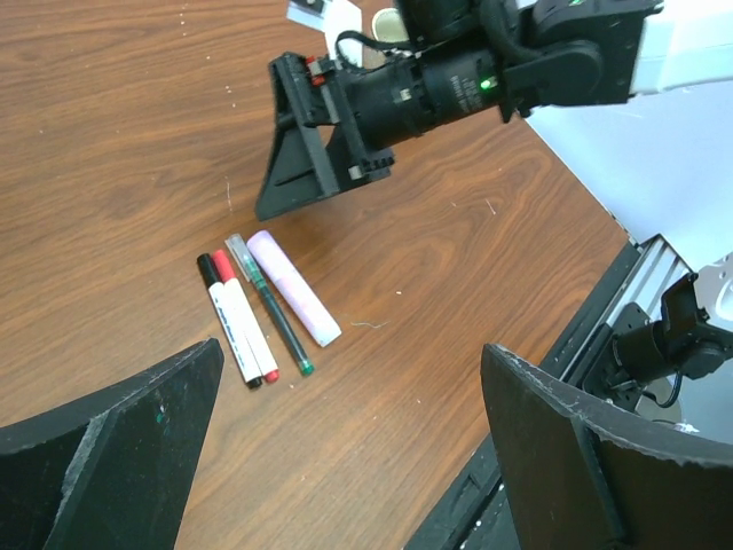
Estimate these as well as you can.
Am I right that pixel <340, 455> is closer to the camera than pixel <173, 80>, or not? yes
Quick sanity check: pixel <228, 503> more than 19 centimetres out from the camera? yes
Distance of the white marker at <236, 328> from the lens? 36.5 centimetres
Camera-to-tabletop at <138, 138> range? 41.5 centimetres
